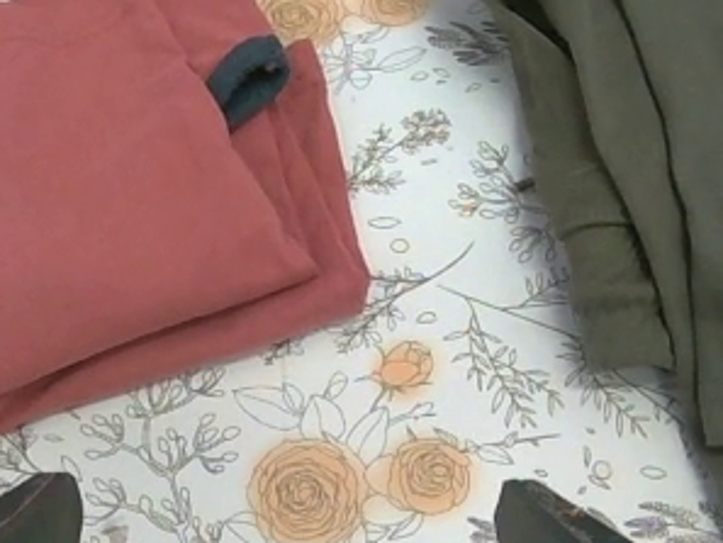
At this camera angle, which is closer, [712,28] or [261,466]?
[261,466]

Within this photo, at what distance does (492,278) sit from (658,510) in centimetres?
9.7

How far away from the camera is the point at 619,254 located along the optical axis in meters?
0.319

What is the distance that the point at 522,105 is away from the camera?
1.257ft

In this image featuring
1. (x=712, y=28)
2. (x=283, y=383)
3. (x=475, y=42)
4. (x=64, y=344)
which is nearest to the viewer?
(x=64, y=344)

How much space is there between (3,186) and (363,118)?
5.46 inches

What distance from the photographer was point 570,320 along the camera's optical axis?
0.340 metres

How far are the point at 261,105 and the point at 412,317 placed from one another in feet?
0.310

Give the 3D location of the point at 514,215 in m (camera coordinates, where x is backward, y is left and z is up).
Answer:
(-0.360, -0.056, 0.020)

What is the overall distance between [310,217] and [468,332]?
6.9 cm

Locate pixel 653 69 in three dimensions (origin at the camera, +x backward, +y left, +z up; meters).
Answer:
(-0.339, -0.098, 0.067)

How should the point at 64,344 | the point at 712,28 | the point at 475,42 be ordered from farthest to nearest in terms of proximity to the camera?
the point at 475,42
the point at 712,28
the point at 64,344

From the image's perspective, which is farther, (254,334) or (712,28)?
(712,28)

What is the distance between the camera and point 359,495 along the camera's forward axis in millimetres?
310

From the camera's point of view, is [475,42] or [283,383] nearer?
[283,383]

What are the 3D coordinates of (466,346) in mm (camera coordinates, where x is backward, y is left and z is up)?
(-335, -36, -27)

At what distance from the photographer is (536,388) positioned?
328 mm

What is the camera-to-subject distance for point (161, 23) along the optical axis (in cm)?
37.9

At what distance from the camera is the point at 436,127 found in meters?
0.379

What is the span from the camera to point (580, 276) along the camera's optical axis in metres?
0.322

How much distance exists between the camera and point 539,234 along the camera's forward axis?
14.02 inches

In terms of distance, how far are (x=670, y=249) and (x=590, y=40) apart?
7.9 centimetres
